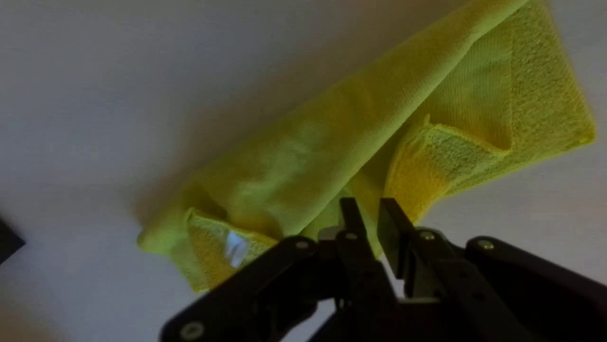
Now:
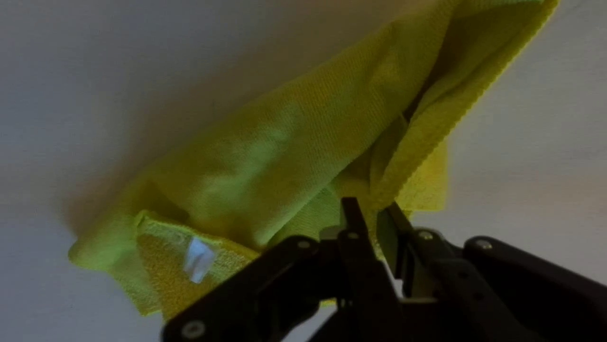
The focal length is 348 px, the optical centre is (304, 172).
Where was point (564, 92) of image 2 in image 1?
[590, 92]
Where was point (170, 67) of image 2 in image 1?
[225, 77]
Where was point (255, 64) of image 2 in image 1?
[296, 73]
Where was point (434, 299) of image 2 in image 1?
on the gripper
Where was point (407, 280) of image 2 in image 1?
on the gripper
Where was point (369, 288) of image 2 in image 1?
on the gripper
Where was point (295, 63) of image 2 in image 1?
[331, 71]
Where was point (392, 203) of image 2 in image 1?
on the gripper
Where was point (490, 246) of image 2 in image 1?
on the gripper
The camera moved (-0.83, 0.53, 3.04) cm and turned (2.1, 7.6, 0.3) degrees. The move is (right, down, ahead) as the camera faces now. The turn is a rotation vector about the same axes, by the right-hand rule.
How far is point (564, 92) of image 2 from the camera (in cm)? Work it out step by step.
Same point in image 1: (590, 92)
Lens distortion: small
Corrected for the turn = (590, 92) rotated by (-2.1, -7.6, -0.3) degrees = (518, 111)
Parallax in x = 518 - 564 = -46 px
Pixels from centre = 518 - 304 = 214 px
Depth = (focal length × move right - pixels from centre × move ahead) / parallax = (348 × (-0.83) - 214 × 3.04) / (-46) = (-288.84 - 650.56) / (-46) = -939.4 / (-46) = 20.4 cm
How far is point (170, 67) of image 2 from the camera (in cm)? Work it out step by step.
Same point in image 1: (225, 77)
Lens distortion: small
Corrected for the turn = (225, 77) rotated by (-2.1, -7.6, -0.3) degrees = (175, 88)
Parallax in y = 88 - 67 = 21 px
Pixels from centre = 88 - 172 = -84 px
Depth = (focal length × move down - pixels from centre × move ahead) / parallax = (348 × 0.53 - (-84) × 3.04) / 21 = (184.44 - (-255.36)) / 21 = 439.8 / 21 = 20.9 cm
